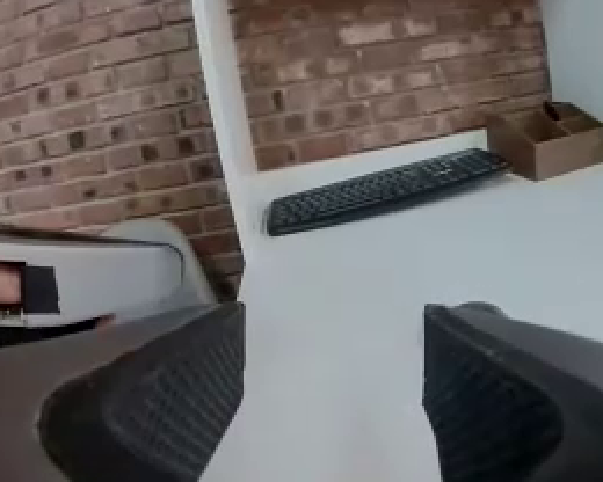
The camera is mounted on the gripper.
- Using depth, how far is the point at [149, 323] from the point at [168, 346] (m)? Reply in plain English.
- The distance of the point at [149, 323] from the point at [168, 346] is about 0.014m.
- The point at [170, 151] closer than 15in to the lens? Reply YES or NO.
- NO
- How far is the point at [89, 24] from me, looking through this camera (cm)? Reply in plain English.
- The point at [89, 24] appears at a camera distance of 62.3cm.
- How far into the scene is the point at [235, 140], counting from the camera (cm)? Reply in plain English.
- The distance between the lens and the point at [235, 140] is 49.9cm.
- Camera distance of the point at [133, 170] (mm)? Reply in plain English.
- The point at [133, 170] sits 759mm from the camera.
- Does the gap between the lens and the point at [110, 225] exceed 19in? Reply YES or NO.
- YES
